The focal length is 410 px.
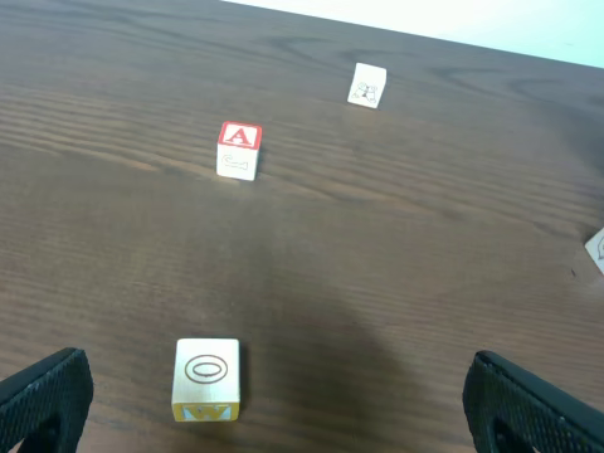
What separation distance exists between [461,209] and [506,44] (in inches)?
14.51

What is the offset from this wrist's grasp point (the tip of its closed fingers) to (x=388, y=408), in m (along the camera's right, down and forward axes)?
(0.053, 0.063, 0.124)

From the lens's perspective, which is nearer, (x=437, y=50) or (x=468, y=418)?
(x=468, y=418)

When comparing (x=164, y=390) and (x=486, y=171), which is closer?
(x=164, y=390)

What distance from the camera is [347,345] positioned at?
23.9 centimetres

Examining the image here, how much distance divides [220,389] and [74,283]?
0.12m

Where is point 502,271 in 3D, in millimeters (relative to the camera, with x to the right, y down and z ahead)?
(142, 32, 300)

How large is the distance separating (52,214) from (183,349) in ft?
0.48

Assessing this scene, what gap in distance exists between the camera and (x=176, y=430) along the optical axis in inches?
7.54

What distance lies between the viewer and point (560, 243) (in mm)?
332

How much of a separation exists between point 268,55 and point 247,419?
38.1cm

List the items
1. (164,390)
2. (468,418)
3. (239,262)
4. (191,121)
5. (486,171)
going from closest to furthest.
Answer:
(468,418)
(164,390)
(239,262)
(191,121)
(486,171)

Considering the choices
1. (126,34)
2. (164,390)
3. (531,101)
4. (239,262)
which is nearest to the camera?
(164,390)

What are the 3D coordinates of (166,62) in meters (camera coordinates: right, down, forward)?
(-0.139, -0.168, 0.408)

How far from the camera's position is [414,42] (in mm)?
544

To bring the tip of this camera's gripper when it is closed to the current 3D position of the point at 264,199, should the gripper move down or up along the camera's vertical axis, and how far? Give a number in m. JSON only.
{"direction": "up", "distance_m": 0.054}

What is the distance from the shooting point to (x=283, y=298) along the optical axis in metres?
0.25

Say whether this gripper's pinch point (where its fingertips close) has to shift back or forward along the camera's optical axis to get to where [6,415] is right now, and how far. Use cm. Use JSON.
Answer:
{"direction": "back", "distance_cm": 3.1}

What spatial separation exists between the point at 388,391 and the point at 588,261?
207 mm

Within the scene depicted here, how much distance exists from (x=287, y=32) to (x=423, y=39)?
186 millimetres

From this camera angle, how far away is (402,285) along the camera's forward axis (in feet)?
0.90

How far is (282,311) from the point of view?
245 millimetres

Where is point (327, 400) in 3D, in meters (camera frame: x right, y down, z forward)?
(0.013, 0.092, 0.215)

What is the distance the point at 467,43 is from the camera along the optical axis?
0.57 meters

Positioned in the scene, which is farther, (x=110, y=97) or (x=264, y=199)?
(x=110, y=97)

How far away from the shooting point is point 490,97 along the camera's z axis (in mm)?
473

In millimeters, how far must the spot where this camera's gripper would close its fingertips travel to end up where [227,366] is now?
100
